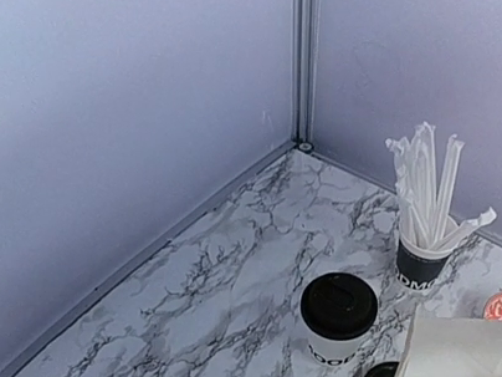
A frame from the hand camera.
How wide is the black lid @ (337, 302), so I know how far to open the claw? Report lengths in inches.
3.4
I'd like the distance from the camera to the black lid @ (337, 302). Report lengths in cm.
46.5
